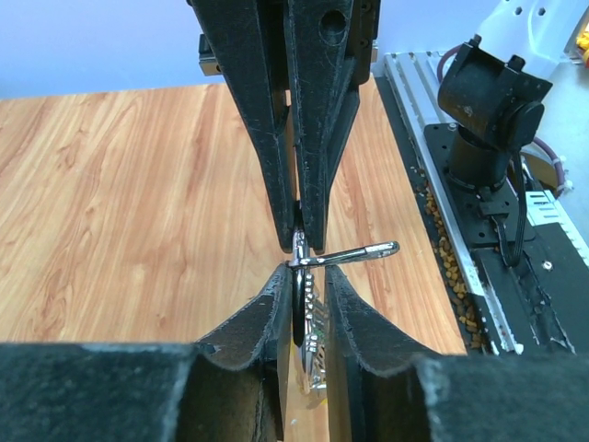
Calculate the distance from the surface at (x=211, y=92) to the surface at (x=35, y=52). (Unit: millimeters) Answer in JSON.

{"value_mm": 297}

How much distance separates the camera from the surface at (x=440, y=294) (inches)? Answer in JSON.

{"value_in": 14.1}

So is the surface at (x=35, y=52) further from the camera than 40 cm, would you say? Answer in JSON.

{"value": true}

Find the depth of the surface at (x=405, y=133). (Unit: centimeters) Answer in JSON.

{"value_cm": 54.8}

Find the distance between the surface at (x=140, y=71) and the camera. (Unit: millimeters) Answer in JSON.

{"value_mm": 679}

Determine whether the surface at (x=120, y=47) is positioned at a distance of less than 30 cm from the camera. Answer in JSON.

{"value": false}

